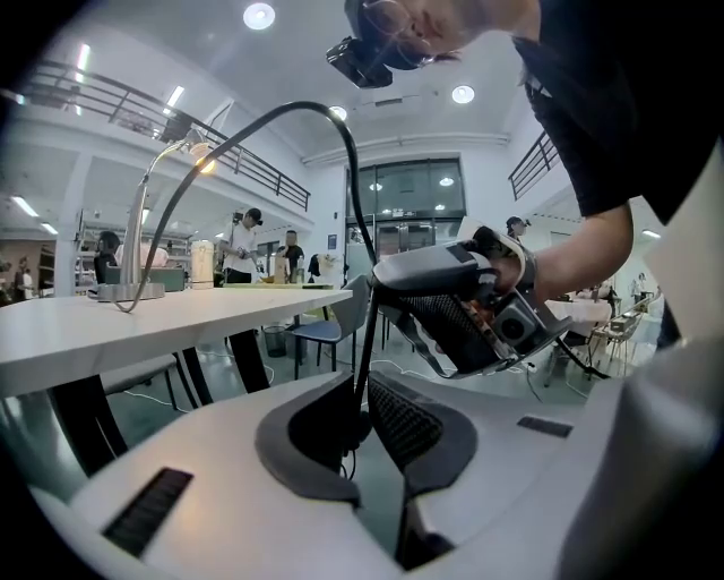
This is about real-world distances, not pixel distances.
The Euclidean distance from the point at x=411, y=164 to the point at x=302, y=271 measures 4.80 m.
The scene depth at the point at x=381, y=137 is 4.00 m.
Depth comparison of the point at x=302, y=271 and the point at x=299, y=148: the farther is the point at x=299, y=148.
Between the point at x=500, y=225 and the point at x=411, y=164, the object deeper in the scene is the point at x=411, y=164.
